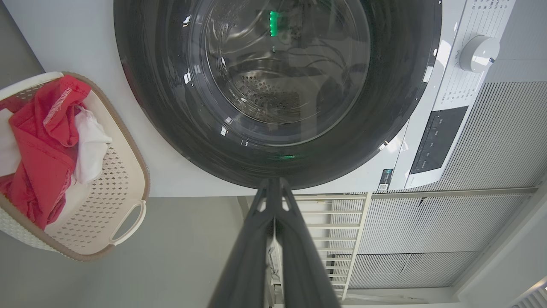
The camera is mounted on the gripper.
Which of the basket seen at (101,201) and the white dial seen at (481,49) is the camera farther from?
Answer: The basket.
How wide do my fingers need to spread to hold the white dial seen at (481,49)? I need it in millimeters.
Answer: 57 mm.
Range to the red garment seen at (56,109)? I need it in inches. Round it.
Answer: 12 in.
